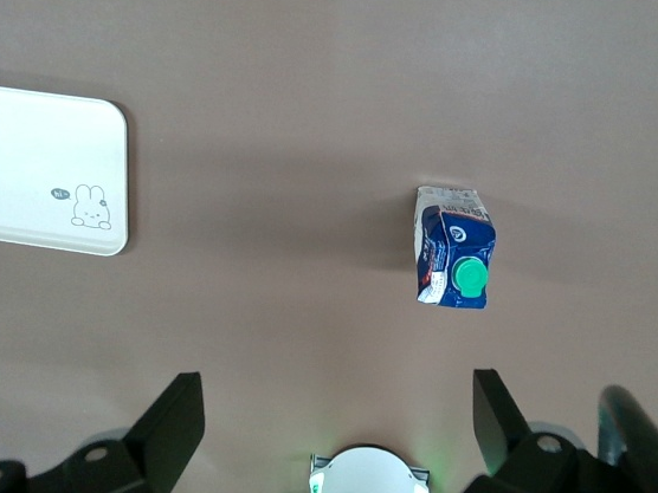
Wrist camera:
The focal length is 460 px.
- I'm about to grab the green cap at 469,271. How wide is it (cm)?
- I'd put it at 3.2 centimetres.
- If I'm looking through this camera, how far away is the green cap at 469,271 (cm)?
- Maybe 41.7 centimetres.
